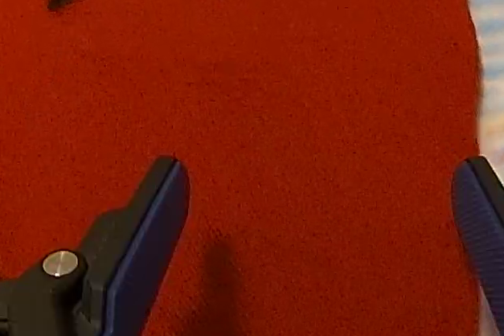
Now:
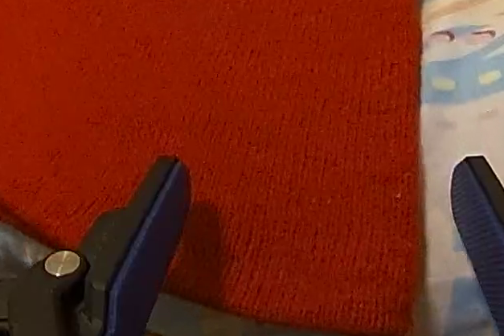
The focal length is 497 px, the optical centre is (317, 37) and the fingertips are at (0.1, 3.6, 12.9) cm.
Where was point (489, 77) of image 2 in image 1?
out of view
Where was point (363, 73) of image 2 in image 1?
[414, 192]
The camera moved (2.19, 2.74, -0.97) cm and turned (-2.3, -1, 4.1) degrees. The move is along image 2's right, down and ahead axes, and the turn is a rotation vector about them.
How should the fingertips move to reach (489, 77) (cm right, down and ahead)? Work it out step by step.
In image 1: out of view, so can't triangulate
Depth by eye ~ 14.0 cm
Right of the camera ~ 5.1 cm
Down from the camera ~ 1.2 cm
Offset = (right, down, depth) - fingertips = (5.1, 1.2, 14.0) - (0.1, 3.6, 12.9) = (5.0, -2.4, 1.1) cm
Between the fingers? no
